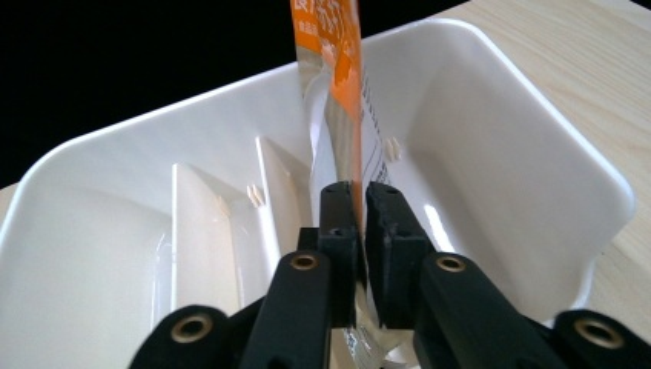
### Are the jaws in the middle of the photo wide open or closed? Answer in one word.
Closed

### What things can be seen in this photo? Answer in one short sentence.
A black gripper, a plastic packet, a white tray with dividers and a light wooden surface are in view.

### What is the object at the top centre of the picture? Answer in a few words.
An orange and clear plastic packet

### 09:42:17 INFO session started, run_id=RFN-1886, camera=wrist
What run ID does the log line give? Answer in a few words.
RFN-1886

### Does the spot at (220, 145) or the white divided tray near (536, 154) sit farther from the camera? Use a full sentence.
Given the spot at (220, 145) and the white divided tray near (536, 154), the farther one from the lens is the spot at (220, 145).

